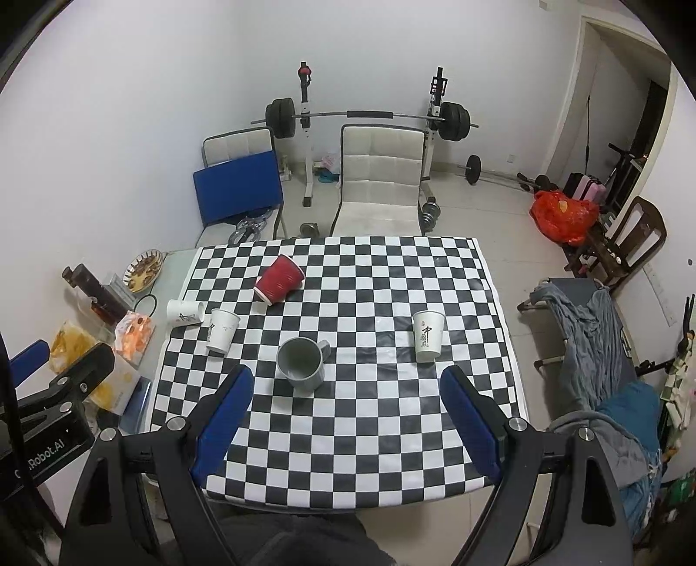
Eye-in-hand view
If I want a cropped picture showing the grey mug without the white paper cup at pixel (x=185, y=312), should I cut from the left or right side?
left
Suppose someone rolled the white paper cup at pixel (x=185, y=312) directly at the grey mug. Would it head toward the left or right of the photo?
right
